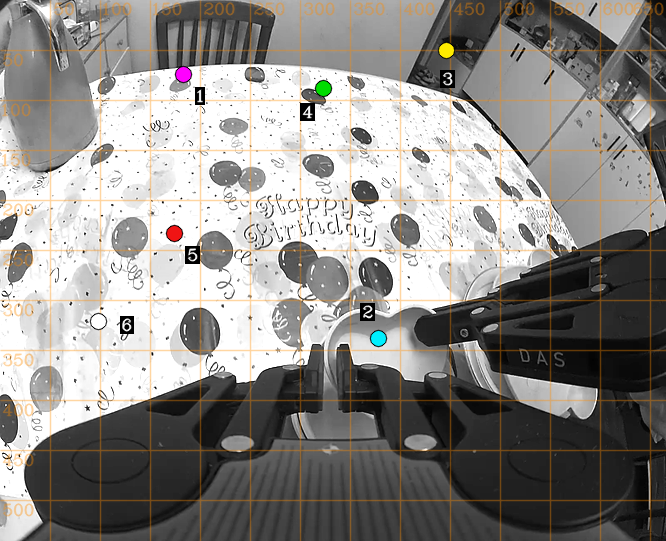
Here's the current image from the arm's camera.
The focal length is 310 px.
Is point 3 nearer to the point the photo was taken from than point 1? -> no
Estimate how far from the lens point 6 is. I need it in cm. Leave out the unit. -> 24.0
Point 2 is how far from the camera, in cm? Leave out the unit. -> 17.7
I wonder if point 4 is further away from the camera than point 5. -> yes
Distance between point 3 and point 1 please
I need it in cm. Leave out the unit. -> 295.6
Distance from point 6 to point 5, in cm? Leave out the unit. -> 12.7
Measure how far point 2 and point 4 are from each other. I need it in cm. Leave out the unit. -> 53.1
